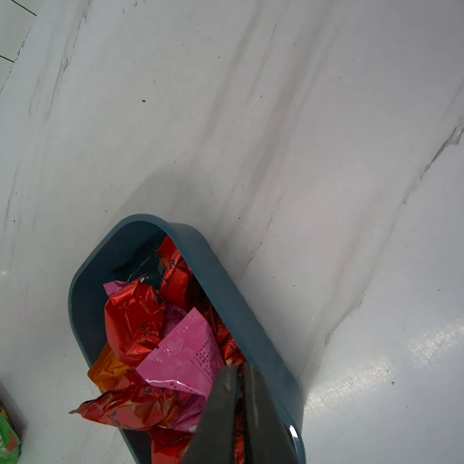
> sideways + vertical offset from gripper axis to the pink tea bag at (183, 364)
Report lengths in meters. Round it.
0.04 metres left; 0.07 metres down.
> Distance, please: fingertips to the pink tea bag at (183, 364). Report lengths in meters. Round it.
Around 0.10 metres.
